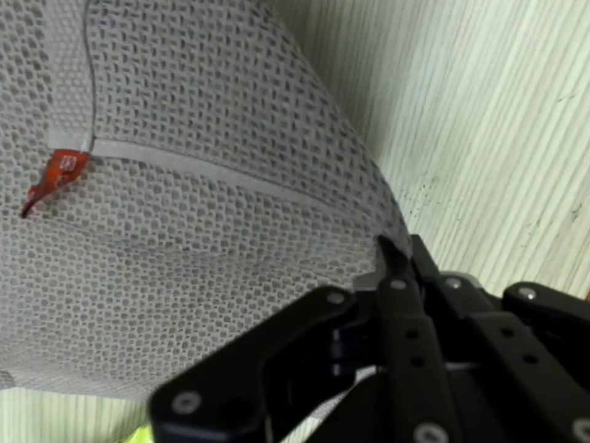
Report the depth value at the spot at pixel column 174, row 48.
18.4 centimetres

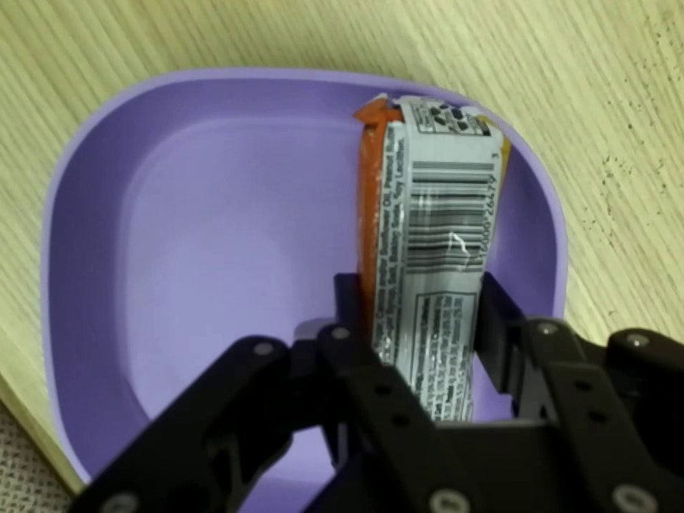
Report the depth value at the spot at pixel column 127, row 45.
19.3 centimetres

